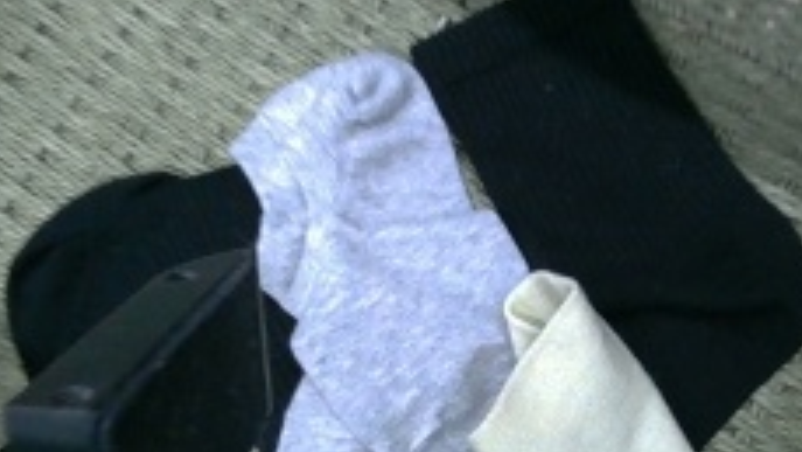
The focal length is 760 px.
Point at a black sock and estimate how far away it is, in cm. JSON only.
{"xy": [632, 211], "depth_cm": 24.3}
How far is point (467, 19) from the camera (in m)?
0.256
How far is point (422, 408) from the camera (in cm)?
21.9
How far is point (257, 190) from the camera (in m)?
0.232
